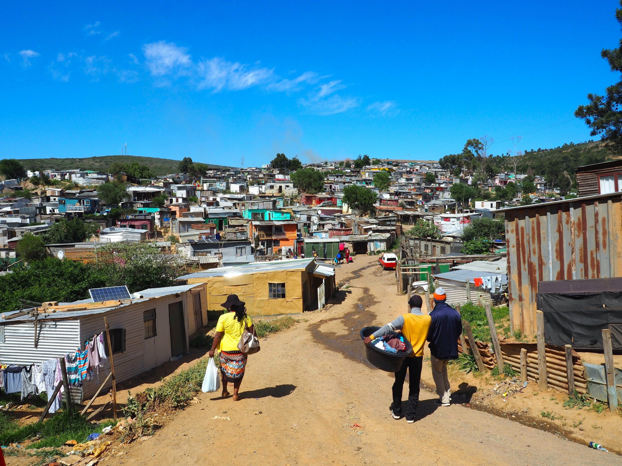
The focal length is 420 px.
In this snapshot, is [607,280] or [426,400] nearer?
[426,400]

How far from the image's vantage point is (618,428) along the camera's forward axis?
5402mm

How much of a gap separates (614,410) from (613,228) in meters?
4.15

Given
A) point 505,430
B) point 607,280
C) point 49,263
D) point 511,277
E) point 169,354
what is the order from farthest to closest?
1. point 49,263
2. point 169,354
3. point 511,277
4. point 607,280
5. point 505,430

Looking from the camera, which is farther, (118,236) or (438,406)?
(118,236)

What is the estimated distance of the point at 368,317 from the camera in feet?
57.8

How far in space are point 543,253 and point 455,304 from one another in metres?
7.30

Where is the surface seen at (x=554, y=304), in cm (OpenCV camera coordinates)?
(485, 142, 832)

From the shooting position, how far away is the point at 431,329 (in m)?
5.83

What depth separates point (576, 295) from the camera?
805 centimetres

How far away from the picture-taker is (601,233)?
28.0 feet

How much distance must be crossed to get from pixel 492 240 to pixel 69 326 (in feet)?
99.2

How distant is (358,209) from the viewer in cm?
6125

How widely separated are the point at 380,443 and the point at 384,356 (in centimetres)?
100

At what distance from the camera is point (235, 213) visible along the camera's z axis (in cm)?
5025

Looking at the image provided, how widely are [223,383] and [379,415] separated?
258 cm

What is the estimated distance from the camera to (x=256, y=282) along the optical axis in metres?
19.1

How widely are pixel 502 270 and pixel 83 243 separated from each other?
31833 millimetres

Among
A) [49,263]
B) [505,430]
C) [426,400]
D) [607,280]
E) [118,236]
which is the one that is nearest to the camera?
[505,430]

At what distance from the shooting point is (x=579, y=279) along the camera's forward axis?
28.1 ft

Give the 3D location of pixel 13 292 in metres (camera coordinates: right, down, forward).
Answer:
(-11.04, 2.20, 15.52)

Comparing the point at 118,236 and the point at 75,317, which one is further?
the point at 118,236

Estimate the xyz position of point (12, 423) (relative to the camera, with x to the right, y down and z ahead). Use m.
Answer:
(-5.71, 3.66, 7.99)
